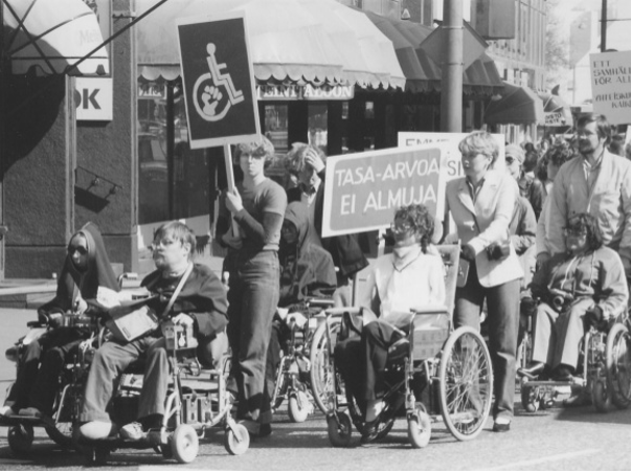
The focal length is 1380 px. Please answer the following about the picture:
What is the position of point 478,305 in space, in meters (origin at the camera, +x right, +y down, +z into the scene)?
(1.03, 0.43, 8.74)

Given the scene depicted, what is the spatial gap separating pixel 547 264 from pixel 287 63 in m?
9.49

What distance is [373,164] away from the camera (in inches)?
379

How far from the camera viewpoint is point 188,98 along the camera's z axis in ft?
28.2

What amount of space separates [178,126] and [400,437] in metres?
13.4

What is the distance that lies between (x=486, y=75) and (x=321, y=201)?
689 inches

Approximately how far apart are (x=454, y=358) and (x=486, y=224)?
94 cm

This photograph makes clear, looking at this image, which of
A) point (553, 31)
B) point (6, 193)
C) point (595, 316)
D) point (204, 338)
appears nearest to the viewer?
point (204, 338)

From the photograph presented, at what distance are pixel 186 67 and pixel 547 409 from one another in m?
3.42

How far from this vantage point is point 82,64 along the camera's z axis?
16434 millimetres

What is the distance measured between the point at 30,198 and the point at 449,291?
9.02 meters

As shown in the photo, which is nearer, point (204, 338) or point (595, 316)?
point (204, 338)

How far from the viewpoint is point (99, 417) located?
24.3 ft

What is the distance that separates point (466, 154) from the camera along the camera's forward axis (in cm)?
857

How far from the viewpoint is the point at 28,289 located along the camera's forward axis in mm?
10439

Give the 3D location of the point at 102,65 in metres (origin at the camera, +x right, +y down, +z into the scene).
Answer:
(-2.55, -2.04, 16.50)

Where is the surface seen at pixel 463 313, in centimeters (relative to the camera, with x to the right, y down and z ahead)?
(93, 48, 865)

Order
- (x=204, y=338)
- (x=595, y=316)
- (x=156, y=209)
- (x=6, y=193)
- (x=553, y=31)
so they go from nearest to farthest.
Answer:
(x=204, y=338)
(x=595, y=316)
(x=553, y=31)
(x=6, y=193)
(x=156, y=209)

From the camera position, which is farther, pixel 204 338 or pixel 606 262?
pixel 606 262

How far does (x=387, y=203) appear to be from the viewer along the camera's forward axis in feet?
31.4

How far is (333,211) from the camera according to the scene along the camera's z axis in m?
9.57

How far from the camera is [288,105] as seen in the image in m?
24.7
